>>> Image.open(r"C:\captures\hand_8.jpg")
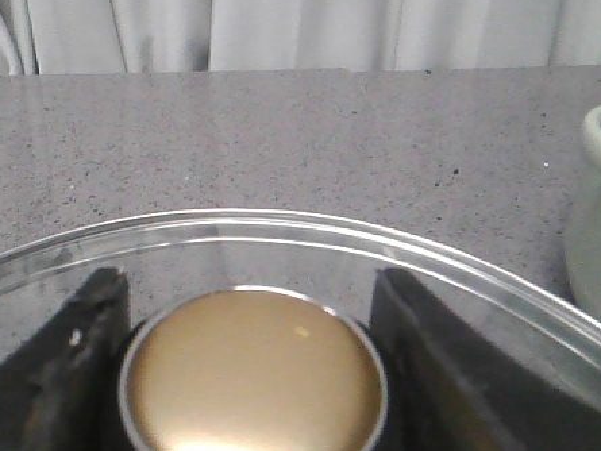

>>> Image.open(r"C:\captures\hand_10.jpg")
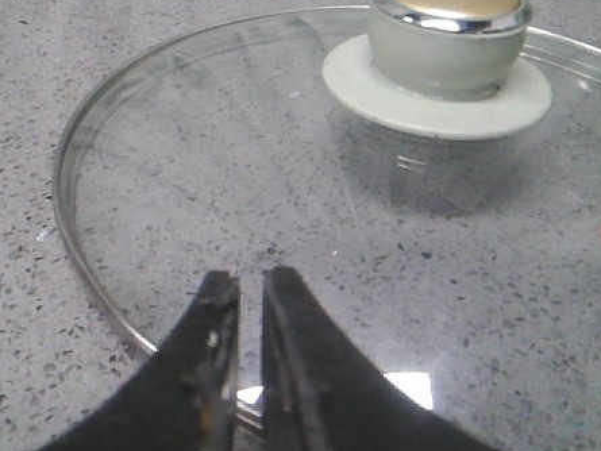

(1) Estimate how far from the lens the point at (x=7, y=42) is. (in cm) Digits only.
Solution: 29.6
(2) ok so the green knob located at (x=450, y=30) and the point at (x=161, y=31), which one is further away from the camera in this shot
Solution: point at (x=161, y=31)
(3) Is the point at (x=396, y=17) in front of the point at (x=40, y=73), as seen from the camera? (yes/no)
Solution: yes
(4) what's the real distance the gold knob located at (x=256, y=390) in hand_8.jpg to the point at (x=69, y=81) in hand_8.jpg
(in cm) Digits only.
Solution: 53.3
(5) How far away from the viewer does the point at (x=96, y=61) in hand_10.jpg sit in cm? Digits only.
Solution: 28.7
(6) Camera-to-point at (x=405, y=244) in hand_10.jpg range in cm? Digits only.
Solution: 20.5
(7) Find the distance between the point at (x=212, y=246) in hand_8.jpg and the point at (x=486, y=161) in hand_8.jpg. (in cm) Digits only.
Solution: 30.3
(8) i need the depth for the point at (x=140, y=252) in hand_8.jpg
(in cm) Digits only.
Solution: 22.6
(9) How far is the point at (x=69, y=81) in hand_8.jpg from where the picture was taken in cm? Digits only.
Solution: 56.4
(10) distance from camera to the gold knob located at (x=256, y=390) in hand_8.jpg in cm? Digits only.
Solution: 9.2
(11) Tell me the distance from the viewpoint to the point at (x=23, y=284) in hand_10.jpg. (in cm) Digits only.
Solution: 18.0
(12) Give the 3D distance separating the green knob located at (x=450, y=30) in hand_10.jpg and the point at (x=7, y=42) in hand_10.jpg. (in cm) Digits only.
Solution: 20.9
